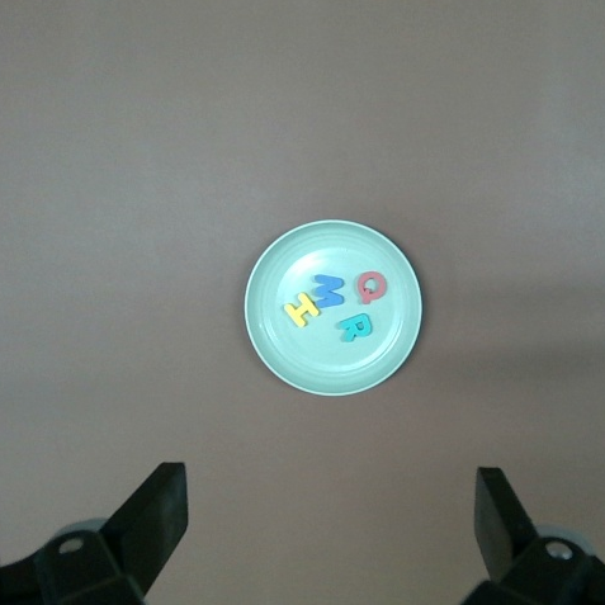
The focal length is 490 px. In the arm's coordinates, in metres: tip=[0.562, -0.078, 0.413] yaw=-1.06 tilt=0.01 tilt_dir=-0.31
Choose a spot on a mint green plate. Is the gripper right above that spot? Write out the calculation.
Mint green plate: at (351, 345)
Spot straight below the gripper: (352, 330)
Error right in the image ≈ -0.002 m
Error up in the image ≈ -0.018 m
Image right, in the arm's axes = (cos(yaw), sin(yaw)) = (cos(-1.06), sin(-1.06)) = (0.489, -0.872)
Image up, in the arm's axes = (-sin(yaw), cos(yaw)) = (0.872, 0.489)
Move = error right × image right + error up × image up = -0.002 × (0.489, -0.872) + (-0.018) × (0.872, 0.489) = (-0.017, -0.007) m
Target = tip + move = (0.562, -0.078) + (-0.017, -0.007) = (0.545, -0.085) m
Length of the move = √((-0.017)² + (-0.007)²) = 0.018 m
Lined up (within 0.02 m)? 0.018 < 0.02, so yes
